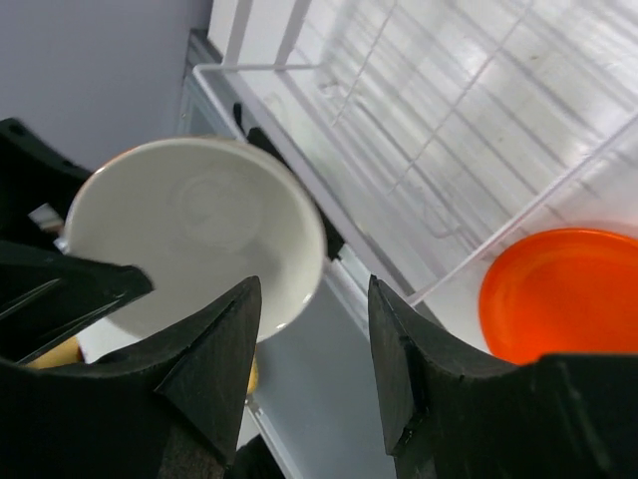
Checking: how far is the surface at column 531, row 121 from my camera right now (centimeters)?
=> Its depth is about 26.9 centimeters.
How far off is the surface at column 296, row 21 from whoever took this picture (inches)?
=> I'd estimate 13.6 inches.
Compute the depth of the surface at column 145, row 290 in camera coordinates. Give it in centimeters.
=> Roughly 17.8 centimeters from the viewpoint.
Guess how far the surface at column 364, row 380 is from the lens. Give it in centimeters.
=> I'd say 49.6 centimeters.
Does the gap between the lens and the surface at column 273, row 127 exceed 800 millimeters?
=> no
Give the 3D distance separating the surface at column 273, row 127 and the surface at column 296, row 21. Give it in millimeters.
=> 102 millimeters or so.
